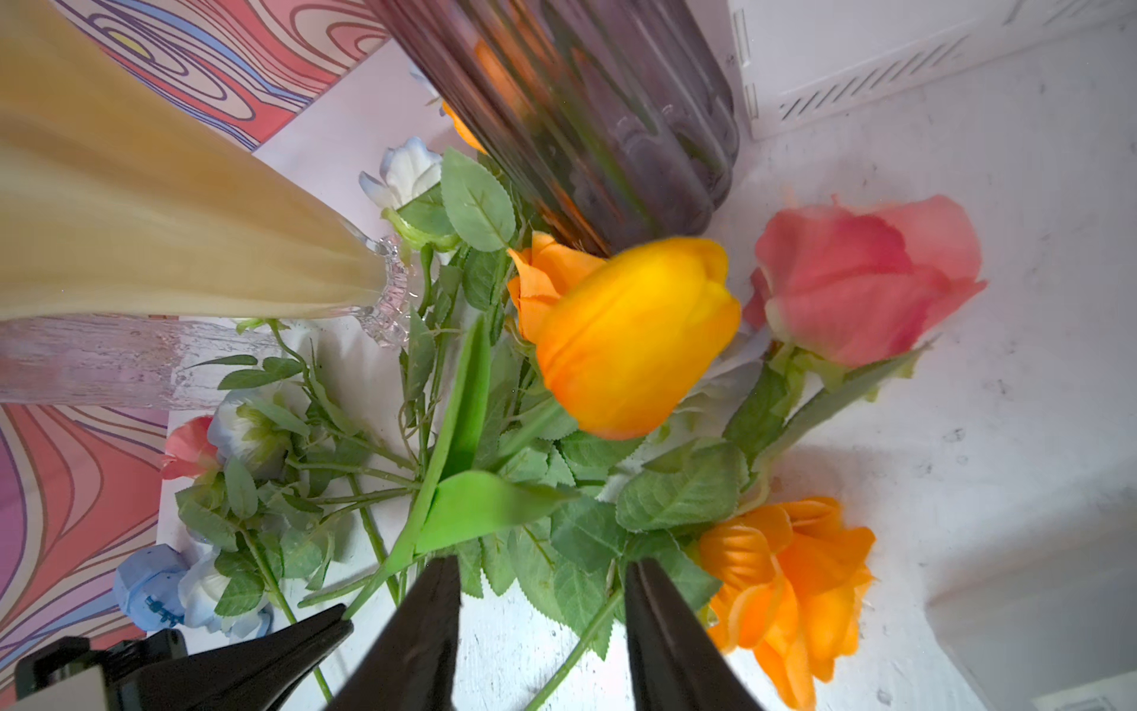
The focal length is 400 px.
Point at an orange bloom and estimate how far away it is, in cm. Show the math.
Location: (783, 556)
Endpoints: (736, 647), (842, 521)
Apparent size = √((842 - 736)² + (647 - 521)²) = 165 px
Physical size ≈ 6.1 cm
Depth = focal length × physical size / apparent size = 400 × 6.1 / 165 = 14.8 cm
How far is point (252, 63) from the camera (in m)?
0.459
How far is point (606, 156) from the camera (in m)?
0.154
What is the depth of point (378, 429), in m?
0.336
